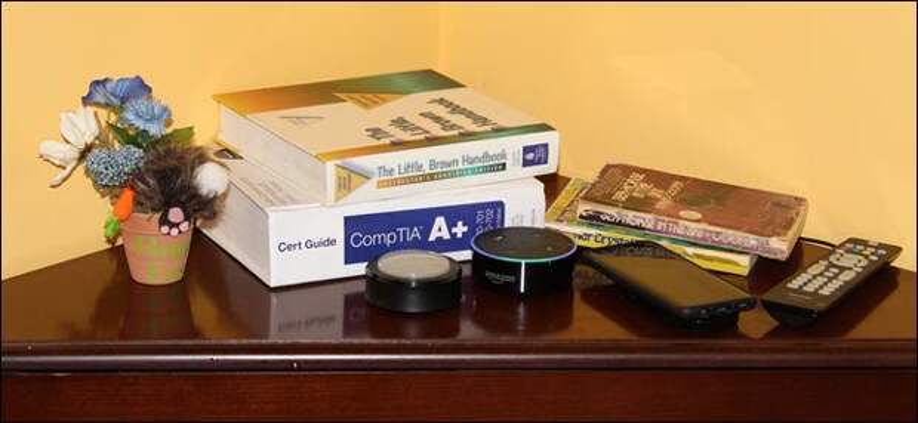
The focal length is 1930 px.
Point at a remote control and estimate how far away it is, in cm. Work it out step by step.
Pixel: (826, 281)
Endpoints: (770, 314), (889, 244)
Apparent size = sqrt((889 - 770)^2 + (314 - 244)^2) = 138 px
True size: about 11.1 cm
Distance from the camera = focal length * true size / apparent size = 1930 * 11.1 / 138 = 155.2 cm
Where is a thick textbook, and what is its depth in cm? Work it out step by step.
Pixel: (387, 135)
Endpoints: (221, 126), (555, 144)
Apparent size = sqrt((555 - 221)^2 + (144 - 126)^2) = 334 px
True size: about 28.6 cm
Distance from the camera = focal length * true size / apparent size = 1930 * 28.6 / 334 = 165.3 cm
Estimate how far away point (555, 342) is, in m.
1.47
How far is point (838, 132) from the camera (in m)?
1.67
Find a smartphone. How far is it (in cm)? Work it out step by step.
Pixel: (669, 281)
Endpoints: (585, 250), (751, 308)
Apparent size = sqrt((751 - 585)^2 + (308 - 250)^2) = 176 px
True size: about 14.0 cm
Distance from the camera = focal length * true size / apparent size = 1930 * 14.0 / 176 = 153.5 cm
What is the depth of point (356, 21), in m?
1.83
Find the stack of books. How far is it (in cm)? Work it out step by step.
Pixel: (373, 172)
Endpoints: (228, 193), (557, 151)
Apparent size = sqrt((557 - 228)^2 + (193 - 151)^2) = 332 px
True size: about 27.8 cm
Distance from the camera = focal length * true size / apparent size = 1930 * 27.8 / 332 = 161.6 cm
